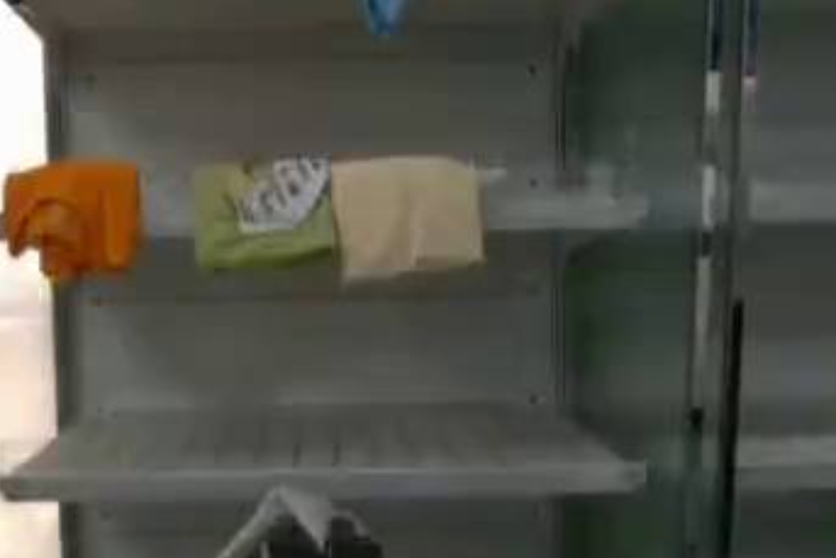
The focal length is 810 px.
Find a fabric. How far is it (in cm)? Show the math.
Location: (408, 218)
Opposite edges: (338, 222), (478, 207)
Size in pixels = √((478 − 338)² + (222 − 207)²) = 141 px
Actual size ≈ 18.7 cm
Distance = focal length × actual size / size in pixels = 810 × 18.7 / 141 = 107.4 cm
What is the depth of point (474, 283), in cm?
144.9
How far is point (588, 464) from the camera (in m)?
1.133
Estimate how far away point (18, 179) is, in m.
1.092
